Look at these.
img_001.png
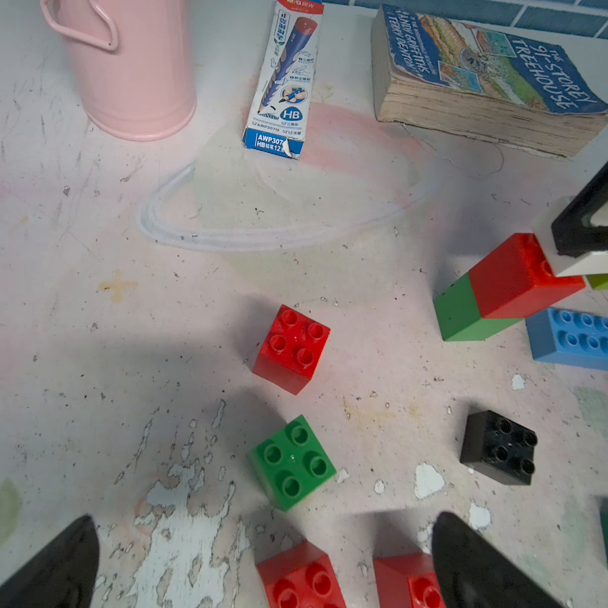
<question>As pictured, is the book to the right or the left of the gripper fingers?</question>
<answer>Right</answer>
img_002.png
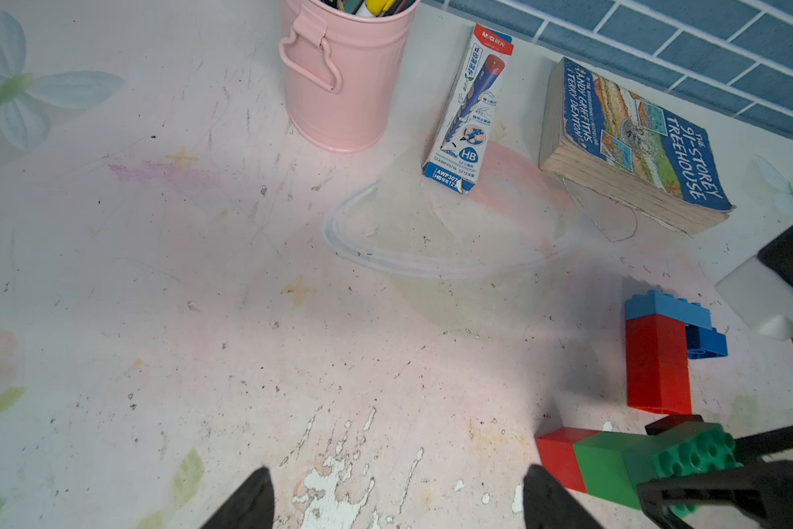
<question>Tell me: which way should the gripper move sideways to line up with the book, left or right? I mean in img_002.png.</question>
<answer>Right</answer>
